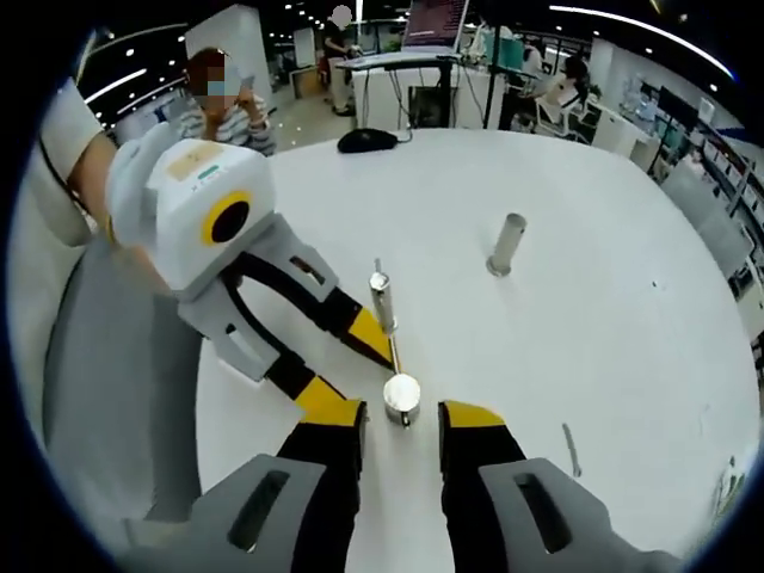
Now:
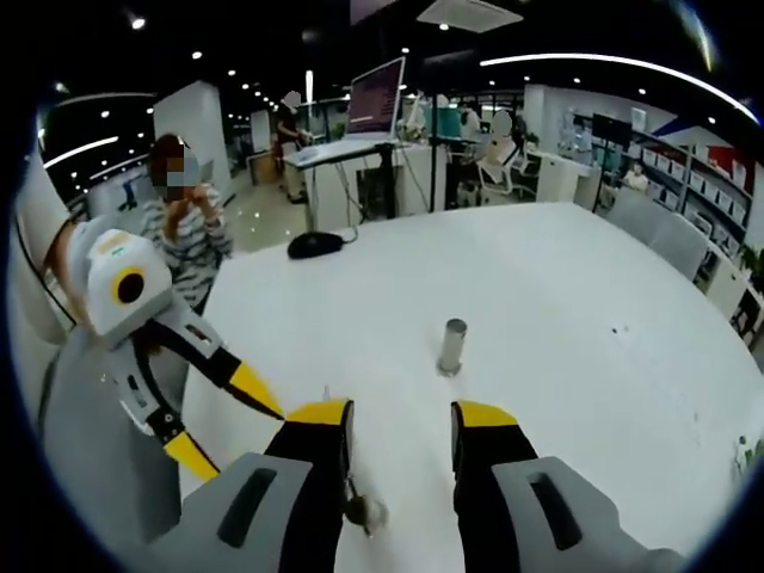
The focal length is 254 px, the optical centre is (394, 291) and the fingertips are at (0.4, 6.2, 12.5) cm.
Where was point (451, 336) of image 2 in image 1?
[509, 230]
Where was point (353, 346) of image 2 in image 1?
[404, 233]
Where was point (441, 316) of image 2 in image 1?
[494, 220]
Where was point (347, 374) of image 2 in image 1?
[396, 258]
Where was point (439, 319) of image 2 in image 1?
[493, 220]
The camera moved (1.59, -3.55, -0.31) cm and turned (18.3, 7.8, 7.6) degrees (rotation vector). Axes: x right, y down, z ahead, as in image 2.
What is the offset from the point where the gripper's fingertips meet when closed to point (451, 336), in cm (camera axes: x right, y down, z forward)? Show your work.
Same point in image 1: (509, 230)
Lens distortion: too large to triangulate
Estimated depth: about 21.6 cm
Right of the camera: about 5.0 cm
Down from the camera: about 3.9 cm
Offset = (right, down, depth) - fingertips = (5.0, 3.9, 21.6) - (0.4, 6.2, 12.5) = (4.6, -2.3, 9.1) cm
Between the fingers? no
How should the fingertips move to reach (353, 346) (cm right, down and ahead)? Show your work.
Same point in image 1: (404, 233)
Lens distortion: too large to triangulate
Estimated depth: about 28.5 cm
Right of the camera: about -4.6 cm
Down from the camera: about 6.4 cm
Offset = (right, down, depth) - fingertips = (-4.6, 6.4, 28.5) - (0.4, 6.2, 12.5) = (-5.0, 0.2, 16.0) cm
Between the fingers? no
